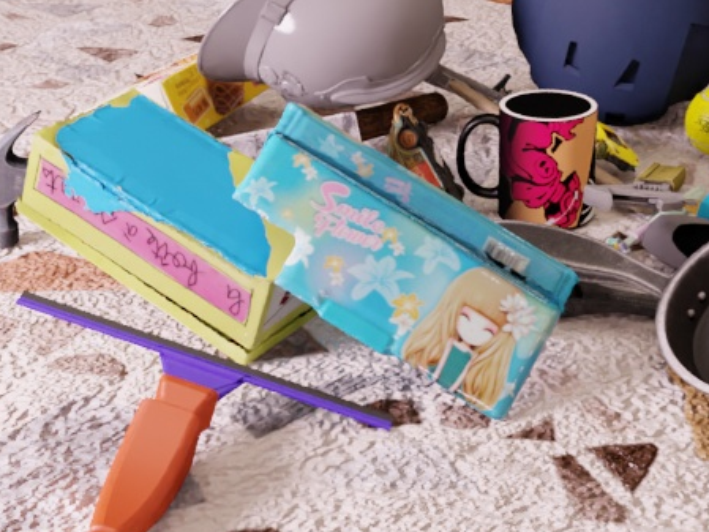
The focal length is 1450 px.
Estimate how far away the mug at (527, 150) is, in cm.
122.3
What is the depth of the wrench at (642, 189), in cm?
118.4
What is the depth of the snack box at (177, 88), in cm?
140.9
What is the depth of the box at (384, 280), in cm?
97.1
